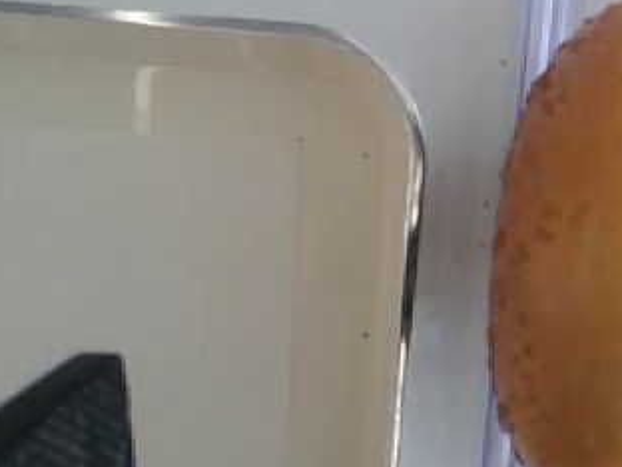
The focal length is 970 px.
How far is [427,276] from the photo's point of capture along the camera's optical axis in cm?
23.3

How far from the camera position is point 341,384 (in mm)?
240

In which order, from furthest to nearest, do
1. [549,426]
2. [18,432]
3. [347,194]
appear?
1. [347,194]
2. [549,426]
3. [18,432]

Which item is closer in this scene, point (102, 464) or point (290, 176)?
point (102, 464)

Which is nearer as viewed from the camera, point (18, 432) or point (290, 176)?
point (18, 432)

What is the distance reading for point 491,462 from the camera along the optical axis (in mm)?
235

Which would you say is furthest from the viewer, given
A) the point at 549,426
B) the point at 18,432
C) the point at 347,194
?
the point at 347,194

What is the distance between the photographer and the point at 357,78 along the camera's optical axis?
231 mm

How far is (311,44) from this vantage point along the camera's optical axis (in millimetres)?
232

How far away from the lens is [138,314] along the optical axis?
0.247 m

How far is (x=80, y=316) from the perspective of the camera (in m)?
0.249

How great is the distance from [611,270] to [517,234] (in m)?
0.020

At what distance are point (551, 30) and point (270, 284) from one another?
9.1 cm

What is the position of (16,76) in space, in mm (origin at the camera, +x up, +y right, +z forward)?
(38, -70, 246)

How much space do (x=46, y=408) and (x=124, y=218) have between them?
0.143 m

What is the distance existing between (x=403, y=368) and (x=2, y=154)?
11.0 cm

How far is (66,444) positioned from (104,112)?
14.7cm

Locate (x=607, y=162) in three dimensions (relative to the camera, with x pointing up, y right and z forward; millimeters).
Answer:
(10, 42, 134)

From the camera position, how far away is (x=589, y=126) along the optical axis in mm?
139

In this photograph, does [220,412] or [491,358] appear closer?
[491,358]

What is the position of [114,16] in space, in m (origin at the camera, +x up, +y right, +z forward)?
(0.051, -0.046, 0.239)

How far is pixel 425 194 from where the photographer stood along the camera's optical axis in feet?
0.760
